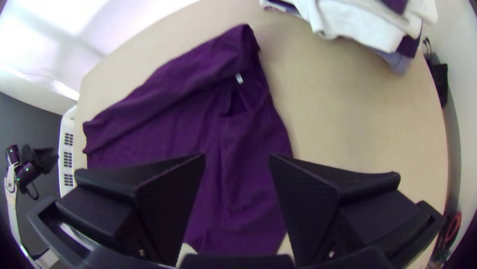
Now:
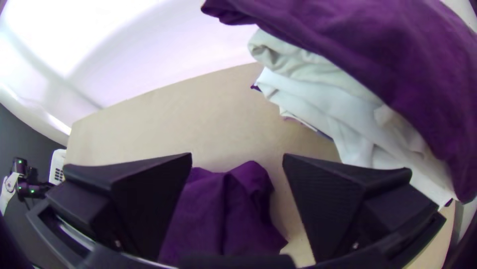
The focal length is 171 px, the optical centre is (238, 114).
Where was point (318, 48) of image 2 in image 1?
out of view
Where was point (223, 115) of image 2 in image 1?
[222, 17]
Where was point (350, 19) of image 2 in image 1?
out of view
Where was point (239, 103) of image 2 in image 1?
[233, 8]
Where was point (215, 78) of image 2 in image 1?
out of view
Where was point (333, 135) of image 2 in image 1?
[293, 1]
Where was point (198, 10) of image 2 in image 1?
out of view
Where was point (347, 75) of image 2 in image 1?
out of view
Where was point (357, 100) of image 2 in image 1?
out of view
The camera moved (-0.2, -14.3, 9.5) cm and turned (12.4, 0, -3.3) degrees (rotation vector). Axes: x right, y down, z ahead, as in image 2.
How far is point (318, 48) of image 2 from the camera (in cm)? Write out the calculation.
In image 1: out of view, so can't triangulate
Estimated depth ≈ 8.2 cm
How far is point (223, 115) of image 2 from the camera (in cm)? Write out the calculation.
In image 1: (222, 17)
Lens distortion: too large to triangulate
Estimated depth ≈ 27.9 cm
